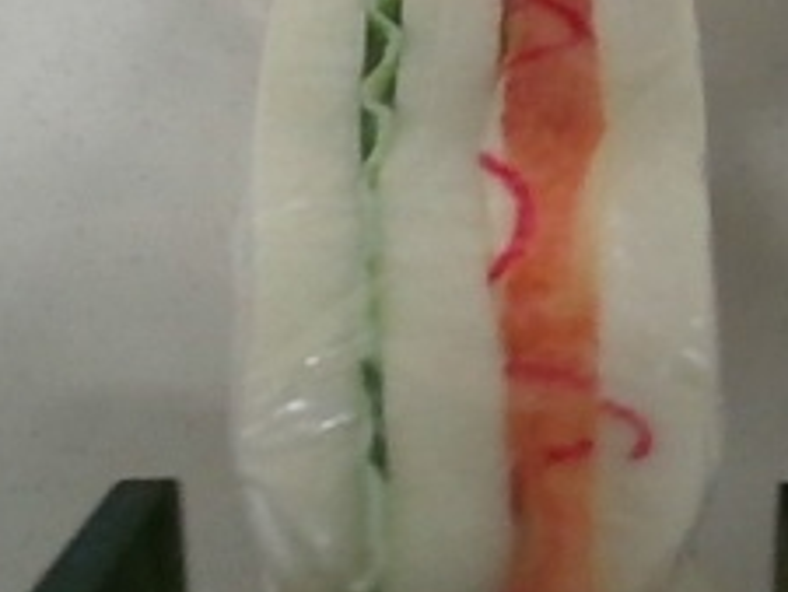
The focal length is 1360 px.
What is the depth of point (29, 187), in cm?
19.5
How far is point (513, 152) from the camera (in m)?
0.128
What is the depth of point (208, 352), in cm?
20.1
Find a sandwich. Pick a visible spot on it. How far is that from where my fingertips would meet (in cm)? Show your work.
Where the fingertips would meet: at (486, 530), depth ≈ 16.3 cm
Sandwich: at (488, 362), depth ≈ 12.1 cm
Forward = object depth - fingertip depth = 12.1 - 16.3 = -4.2 cm
Right of the fingertips ≈ 0.3 cm
Down from the fingertips ≈ -2.9 cm
Distance = sqrt(forward^2 + right^2 + down^2) = sqrt((-4.2)^2 + 0.3^2 + (-2.9)^2) = 5.1 cm
